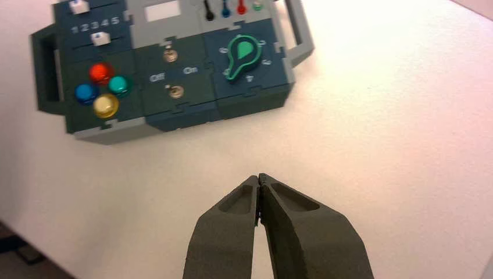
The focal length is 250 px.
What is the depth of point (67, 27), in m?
0.354
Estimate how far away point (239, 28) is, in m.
0.344
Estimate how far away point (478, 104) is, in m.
0.401
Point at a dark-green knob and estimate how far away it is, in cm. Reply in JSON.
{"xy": [241, 53], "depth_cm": 31.5}
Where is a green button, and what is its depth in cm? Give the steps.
Location: (118, 85)
Endpoints: (110, 89), (127, 81)
Apparent span = sqrt((127 - 110)^2 + (89 - 81)^2) = 19 px
Physical span ≈ 2.4 cm
Distance from the camera = focal length * physical span / apparent span = 250 * 2.4 / 19 = 31.6 cm
